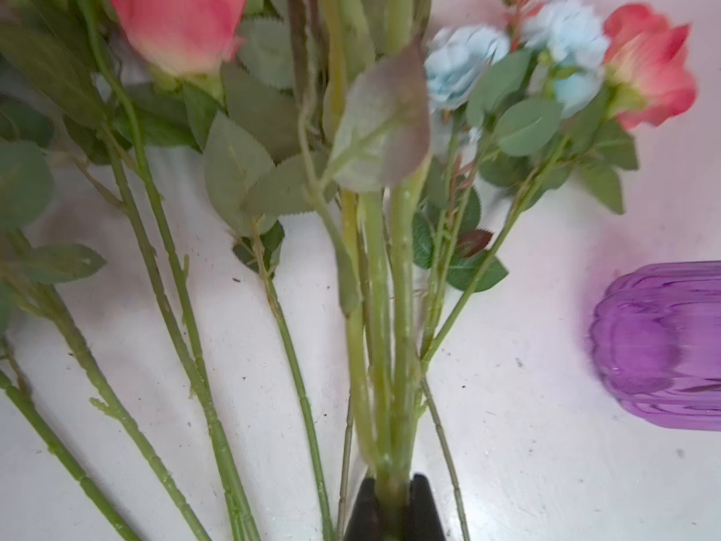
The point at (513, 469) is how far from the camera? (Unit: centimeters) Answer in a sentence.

The distance between the lens and the point at (513, 469) is 25.2 centimeters.

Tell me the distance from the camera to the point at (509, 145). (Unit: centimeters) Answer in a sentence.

The distance between the lens and the point at (509, 145) is 24.6 centimeters.

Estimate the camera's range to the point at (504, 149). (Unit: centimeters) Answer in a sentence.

The distance from the camera to the point at (504, 149) is 24.6 centimeters.

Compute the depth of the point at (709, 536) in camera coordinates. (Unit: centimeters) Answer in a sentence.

The camera is separated from the point at (709, 536) by 27.2 centimeters.

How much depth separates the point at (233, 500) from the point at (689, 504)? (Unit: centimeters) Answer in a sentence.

In this image, the point at (689, 504) is behind the point at (233, 500) by roughly 6.5 centimeters.

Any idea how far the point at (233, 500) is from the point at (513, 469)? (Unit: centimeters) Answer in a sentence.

The estimated distance from the point at (513, 469) to the point at (233, 500) is 17.7 centimeters.

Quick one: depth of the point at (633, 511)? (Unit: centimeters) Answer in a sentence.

As far as I can tell, the point at (633, 511) is 26.4 centimeters from the camera.

